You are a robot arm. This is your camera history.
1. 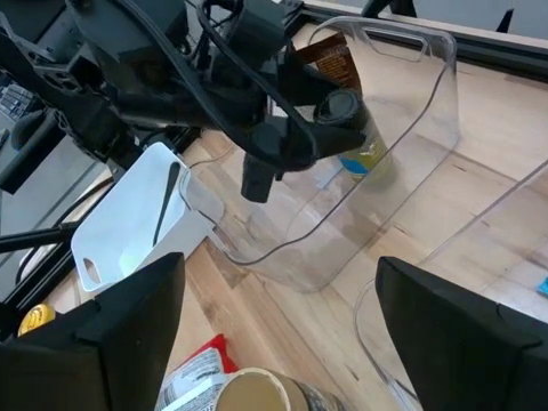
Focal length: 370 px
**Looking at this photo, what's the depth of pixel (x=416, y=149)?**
around 35.4 cm

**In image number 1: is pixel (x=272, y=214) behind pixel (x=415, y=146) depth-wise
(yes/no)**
yes

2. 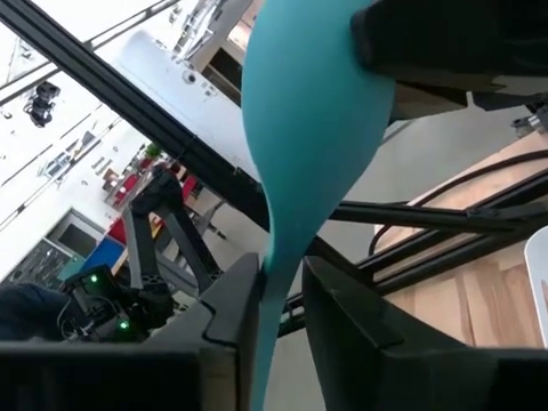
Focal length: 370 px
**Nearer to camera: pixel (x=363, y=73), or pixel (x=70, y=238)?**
pixel (x=363, y=73)

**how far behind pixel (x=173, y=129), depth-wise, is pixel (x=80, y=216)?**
around 362.6 cm

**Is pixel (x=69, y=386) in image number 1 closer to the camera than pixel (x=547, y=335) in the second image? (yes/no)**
yes

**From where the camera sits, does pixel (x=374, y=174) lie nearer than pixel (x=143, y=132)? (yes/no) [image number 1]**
yes

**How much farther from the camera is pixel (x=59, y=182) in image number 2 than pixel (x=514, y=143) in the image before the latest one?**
368.2 cm

